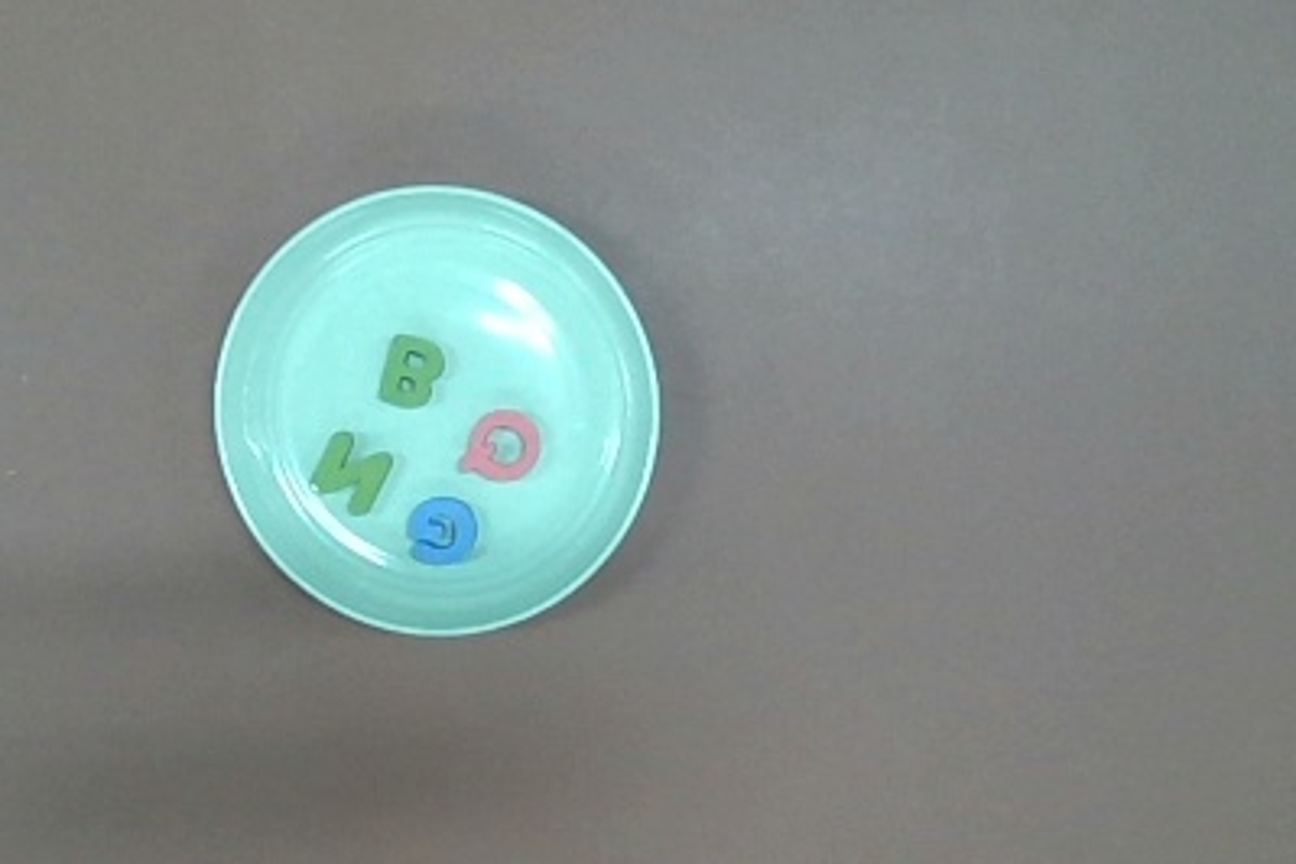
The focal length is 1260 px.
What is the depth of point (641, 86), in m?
0.553
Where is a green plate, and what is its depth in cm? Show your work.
Position in the image: (433, 384)
Edge pixels: (279, 253), (596, 570)
Size in pixels = √((596 − 279)² + (570 − 253)²) = 448 px
Actual size ≈ 19.8 cm
Depth = focal length × actual size ÷ size in pixels = 1260 × 19.8 ÷ 448 = 55.7 cm
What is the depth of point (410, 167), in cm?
56.3
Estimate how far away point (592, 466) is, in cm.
58.0
